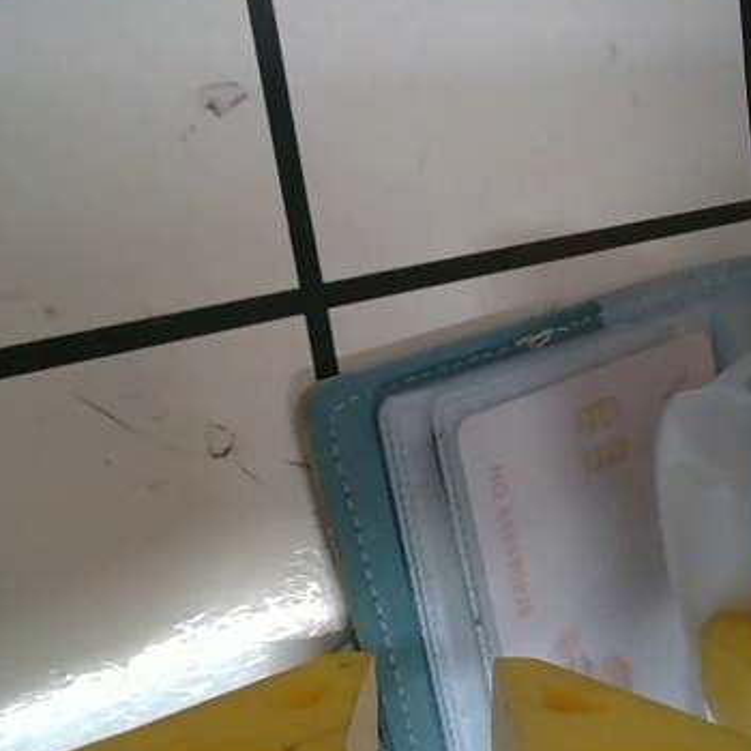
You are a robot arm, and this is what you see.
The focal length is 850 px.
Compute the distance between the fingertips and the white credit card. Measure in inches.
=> 2.3
